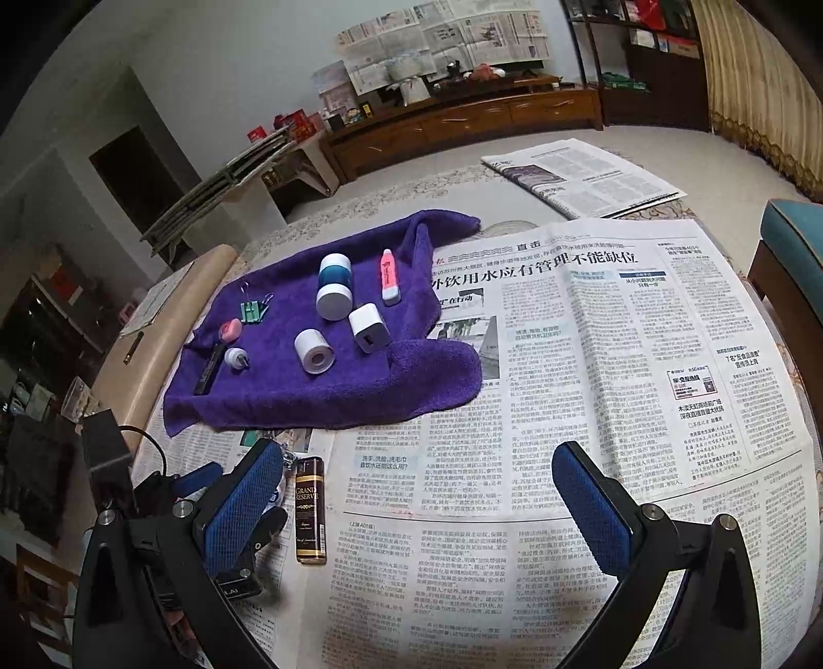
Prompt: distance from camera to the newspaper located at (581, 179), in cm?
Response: 33.8

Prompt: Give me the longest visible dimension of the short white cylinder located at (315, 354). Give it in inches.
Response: 1.6

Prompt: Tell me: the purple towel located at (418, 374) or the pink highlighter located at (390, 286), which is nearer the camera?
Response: purple towel

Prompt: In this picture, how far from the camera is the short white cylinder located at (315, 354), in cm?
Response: 26.1

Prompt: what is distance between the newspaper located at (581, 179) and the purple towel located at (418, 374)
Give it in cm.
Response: 35.3

